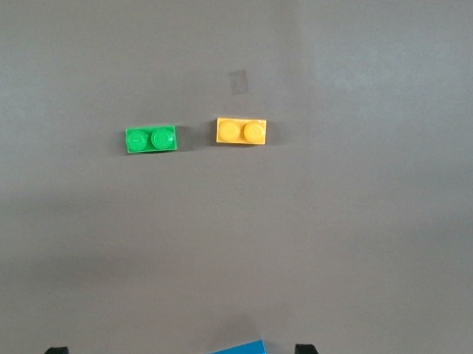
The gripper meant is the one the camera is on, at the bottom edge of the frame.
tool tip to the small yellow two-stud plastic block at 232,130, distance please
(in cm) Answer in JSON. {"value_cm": 35}
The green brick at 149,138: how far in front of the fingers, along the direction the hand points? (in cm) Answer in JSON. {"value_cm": 32}
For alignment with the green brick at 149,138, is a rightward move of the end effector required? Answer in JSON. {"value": false}
